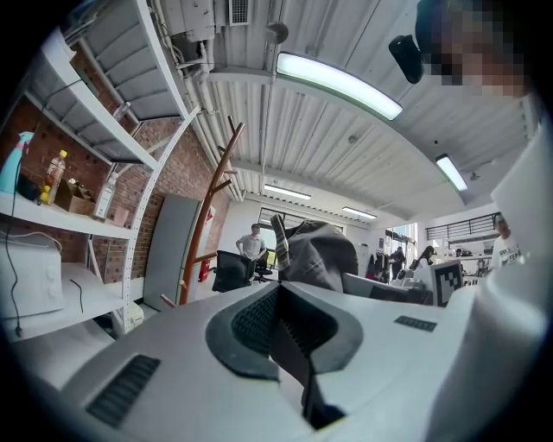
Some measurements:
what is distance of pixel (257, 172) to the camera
About 284.3 cm from the camera.

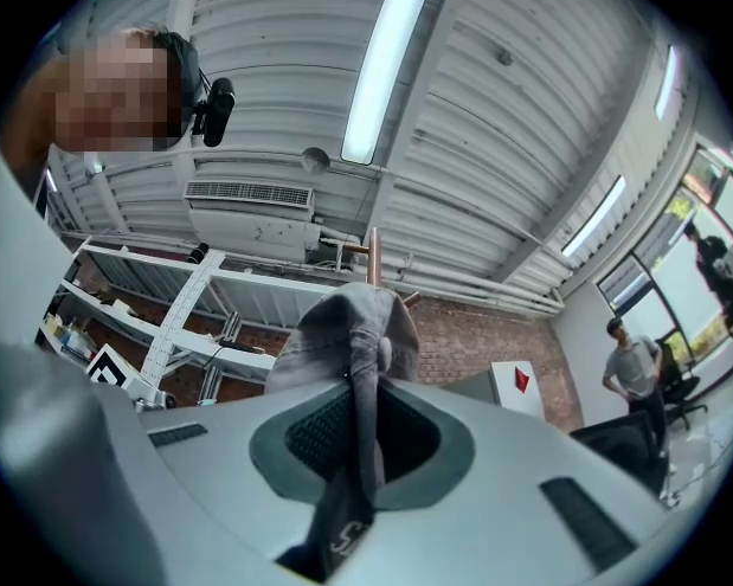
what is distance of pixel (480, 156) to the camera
About 115.9 cm from the camera.

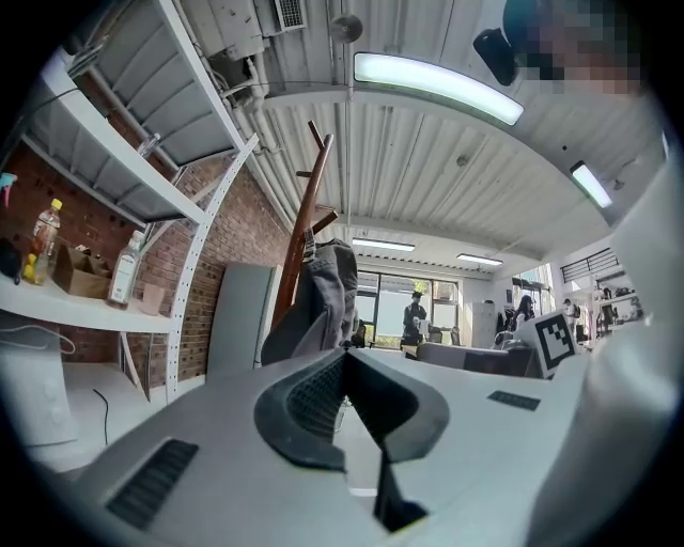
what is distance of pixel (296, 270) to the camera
About 31.1 cm from the camera.

